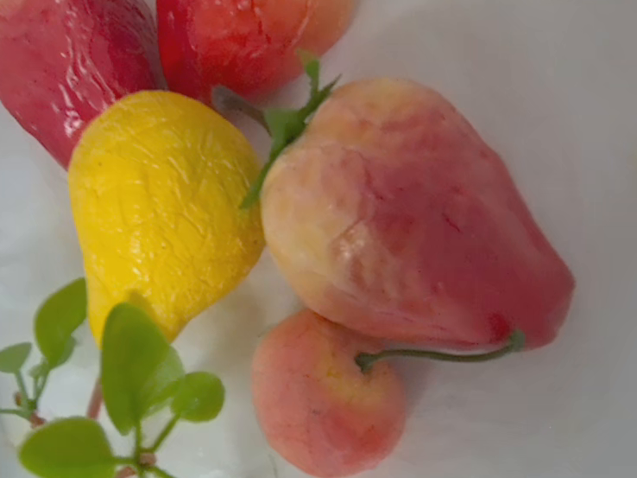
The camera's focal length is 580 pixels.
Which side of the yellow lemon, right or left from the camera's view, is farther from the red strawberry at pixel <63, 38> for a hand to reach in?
Right
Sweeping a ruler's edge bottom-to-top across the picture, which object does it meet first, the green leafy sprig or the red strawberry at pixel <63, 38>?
The green leafy sprig
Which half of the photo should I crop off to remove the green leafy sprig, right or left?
Left
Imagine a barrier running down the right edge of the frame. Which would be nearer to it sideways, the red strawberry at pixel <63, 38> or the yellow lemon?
The yellow lemon
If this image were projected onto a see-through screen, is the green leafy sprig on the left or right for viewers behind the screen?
Right
